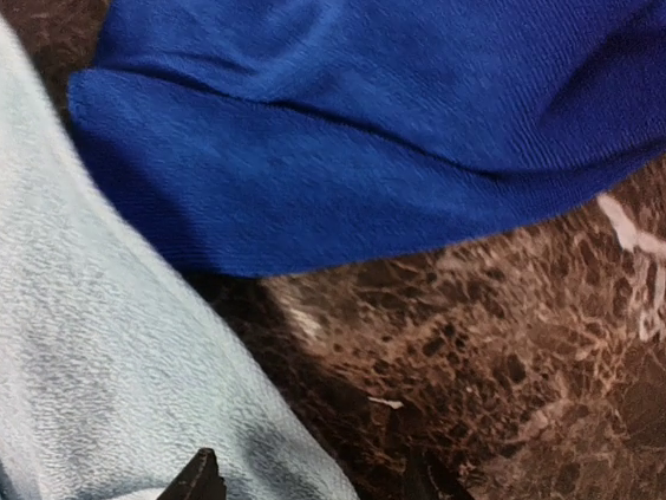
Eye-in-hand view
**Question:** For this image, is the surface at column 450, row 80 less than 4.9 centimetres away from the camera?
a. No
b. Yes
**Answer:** a.

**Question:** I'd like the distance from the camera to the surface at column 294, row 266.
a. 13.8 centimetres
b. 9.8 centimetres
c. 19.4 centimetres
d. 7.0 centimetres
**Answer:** b.

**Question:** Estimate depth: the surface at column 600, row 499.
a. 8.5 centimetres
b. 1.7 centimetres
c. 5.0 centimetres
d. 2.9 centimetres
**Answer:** a.

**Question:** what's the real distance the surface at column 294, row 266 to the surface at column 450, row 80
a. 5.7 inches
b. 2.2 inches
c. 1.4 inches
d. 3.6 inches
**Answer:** b.

